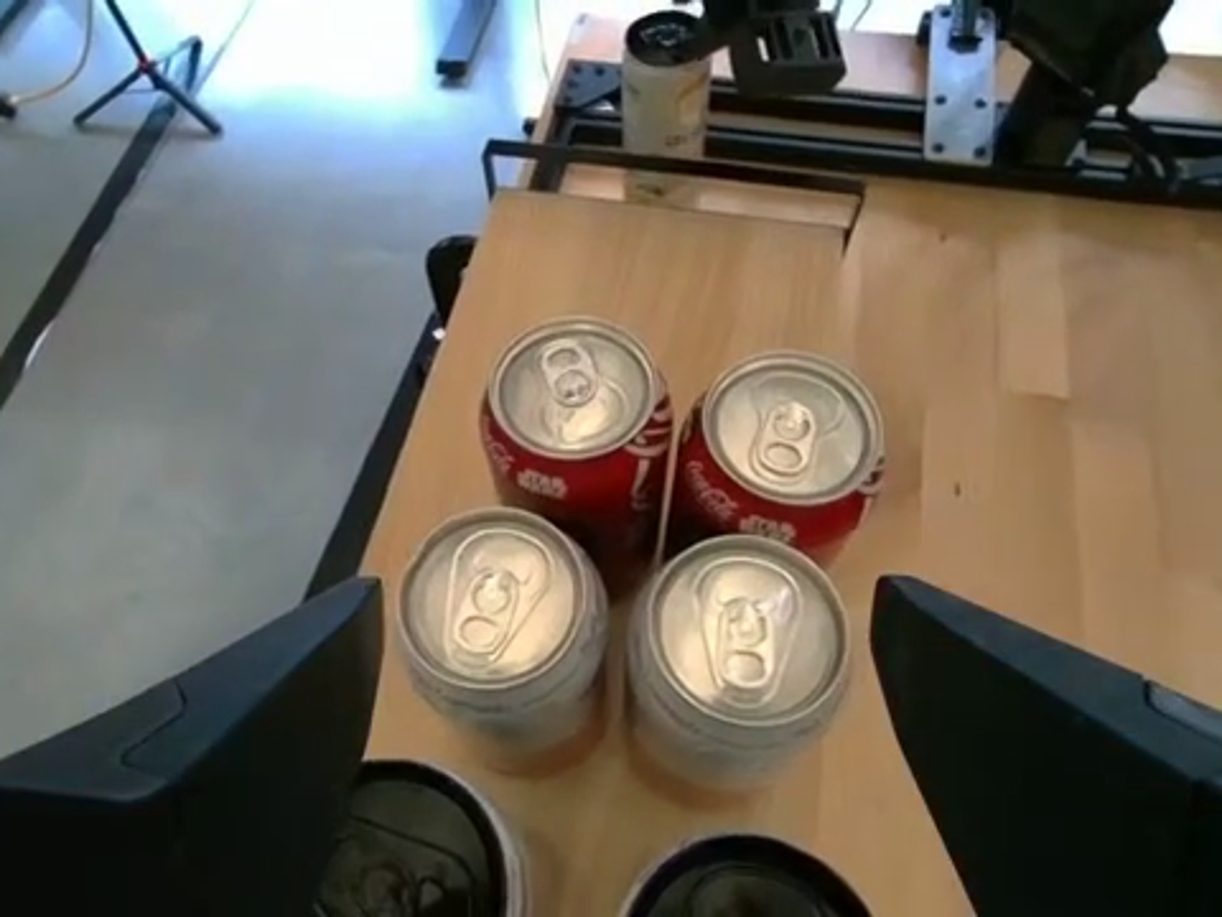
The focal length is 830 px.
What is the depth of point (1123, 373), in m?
0.55
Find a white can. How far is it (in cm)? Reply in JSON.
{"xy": [663, 72], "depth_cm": 50.7}
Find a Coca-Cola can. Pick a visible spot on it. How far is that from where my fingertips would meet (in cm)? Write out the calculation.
Where the fingertips would meet: pixel (618, 611), depth ~ 11.0 cm
Coca-Cola can: pixel (780, 459), depth ~ 24.5 cm
Forward = object depth - fingertip depth = 24.5 - 11.0 = 13.5 cm
Right of the fingertips ~ 6.1 cm
Down from the fingertips ~ -2.1 cm
Straight-line distance = sqrt(forward**2 + right**2 + down**2) = sqrt(13.5**2 + 6.1**2 + (-2.1)**2) = 15.0 cm
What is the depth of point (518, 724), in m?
0.24
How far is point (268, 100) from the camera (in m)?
1.95
